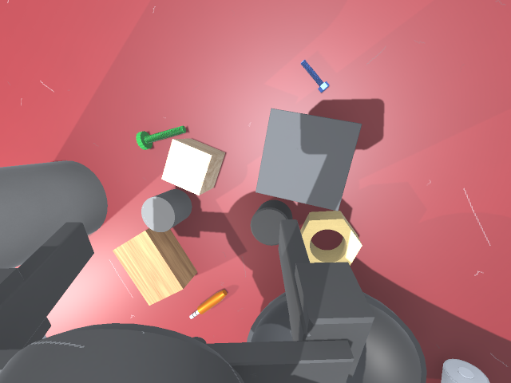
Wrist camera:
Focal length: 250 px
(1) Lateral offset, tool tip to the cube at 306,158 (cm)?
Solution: 6.3 right
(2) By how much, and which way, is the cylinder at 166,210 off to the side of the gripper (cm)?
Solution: 3.0 left
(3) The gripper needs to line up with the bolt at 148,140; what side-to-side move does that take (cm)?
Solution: 4.6 left
